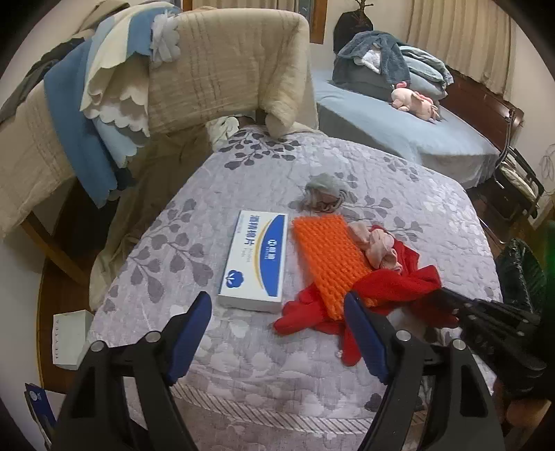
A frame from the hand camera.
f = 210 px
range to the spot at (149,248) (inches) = 9.2
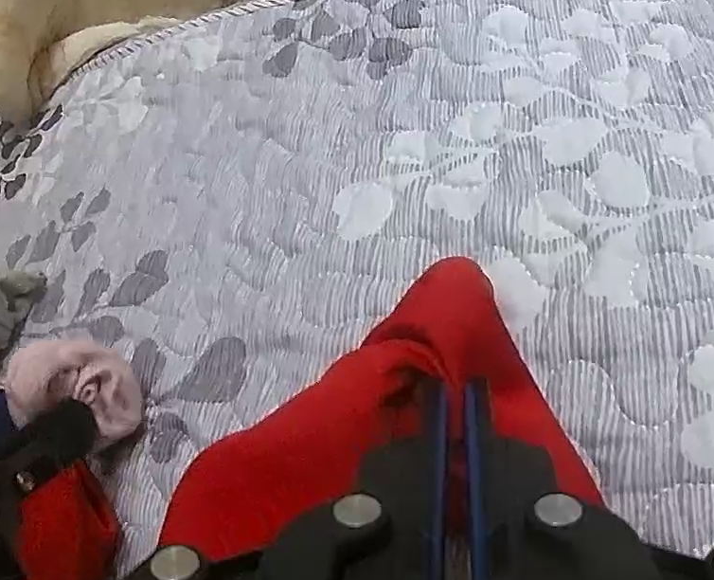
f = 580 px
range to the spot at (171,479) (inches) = 7.0
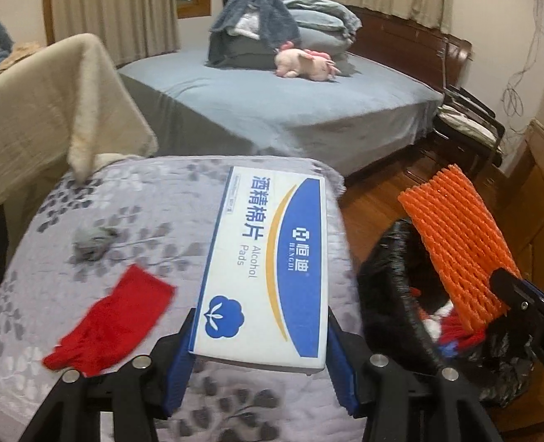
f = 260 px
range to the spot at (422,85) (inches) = 60.1
